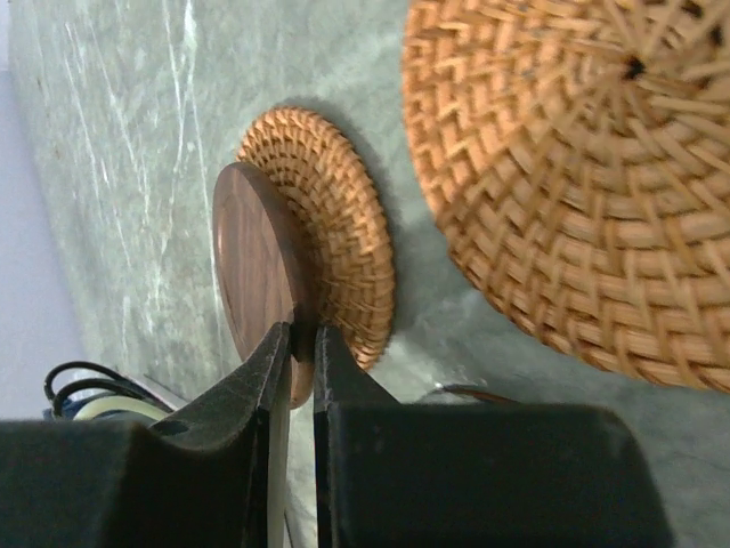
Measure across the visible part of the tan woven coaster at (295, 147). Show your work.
Real span: about 8.3 cm
Opposite edges: (273, 110), (389, 329)
Span in the image = sqrt((389 - 273)^2 + (329 - 110)^2) = 248 px
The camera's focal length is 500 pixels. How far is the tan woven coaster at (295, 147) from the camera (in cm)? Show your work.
Distance = focal length * real span / span in the image = 500 * 8.3 / 248 = 16.7 cm
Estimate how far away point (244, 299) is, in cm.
18.8
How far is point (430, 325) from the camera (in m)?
0.137
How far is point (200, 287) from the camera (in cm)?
28.3
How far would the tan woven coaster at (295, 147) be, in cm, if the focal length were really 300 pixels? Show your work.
Distance = focal length * real span / span in the image = 300 * 8.3 / 248 = 10.0 cm
